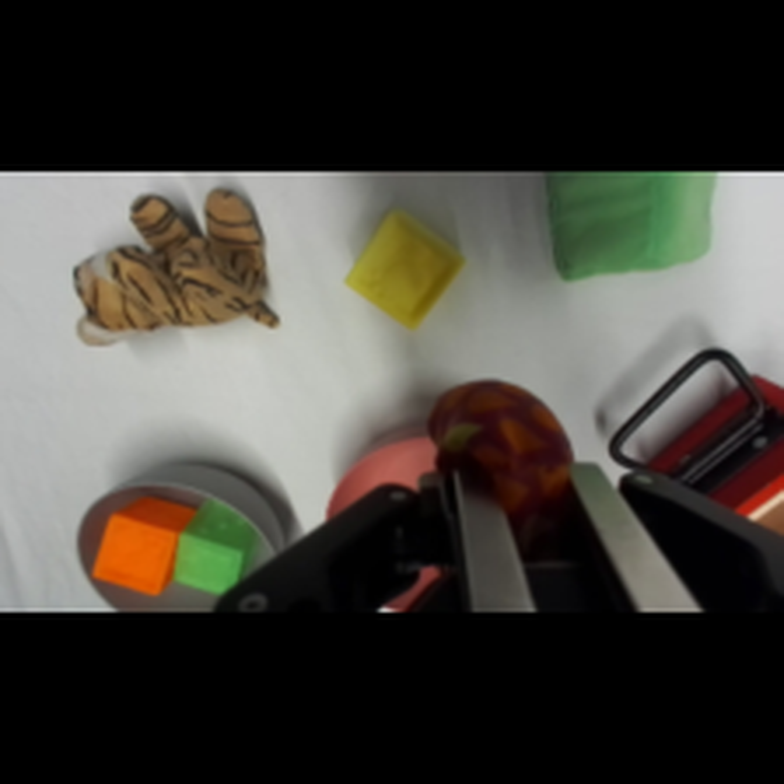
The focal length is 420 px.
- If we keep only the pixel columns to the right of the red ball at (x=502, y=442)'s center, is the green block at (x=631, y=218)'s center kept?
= yes
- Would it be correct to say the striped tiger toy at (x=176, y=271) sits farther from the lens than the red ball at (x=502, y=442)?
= yes
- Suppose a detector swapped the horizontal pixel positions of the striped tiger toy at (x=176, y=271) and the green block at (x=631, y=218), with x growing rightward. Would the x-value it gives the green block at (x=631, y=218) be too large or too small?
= too small
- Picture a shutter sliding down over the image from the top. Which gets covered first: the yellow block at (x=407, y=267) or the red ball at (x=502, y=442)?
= the yellow block
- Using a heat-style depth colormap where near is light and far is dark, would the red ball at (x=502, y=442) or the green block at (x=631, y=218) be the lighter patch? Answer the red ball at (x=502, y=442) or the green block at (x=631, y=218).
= the red ball
